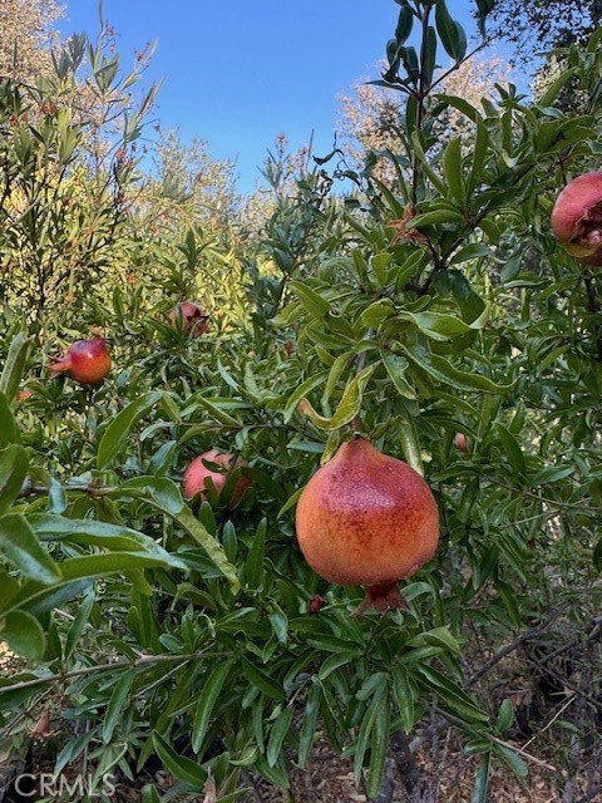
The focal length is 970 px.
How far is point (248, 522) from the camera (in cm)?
79.9
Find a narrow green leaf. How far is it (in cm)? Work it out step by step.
Position in the image: (90, 532)
Edge pixels: (29, 522), (163, 551)
Span in pixels = √((163 - 29)² + (551 - 522)²) = 137 px
Actual span ≈ 6.5 cm
Depth = focal length · actual span / span in pixels = 970 · 6.5 / 137 = 46.0 cm
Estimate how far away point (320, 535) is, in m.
0.552
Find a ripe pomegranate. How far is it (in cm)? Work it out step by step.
Position in the image: (368, 522)
Edge pixels: (345, 443), (390, 606)
Span in pixels = √((390 - 345)² + (606 - 443)²) = 169 px
Actual span ≈ 9.6 cm
Depth = focal length · actual span / span in pixels = 970 · 9.6 / 169 = 55.1 cm
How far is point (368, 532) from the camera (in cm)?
54.2
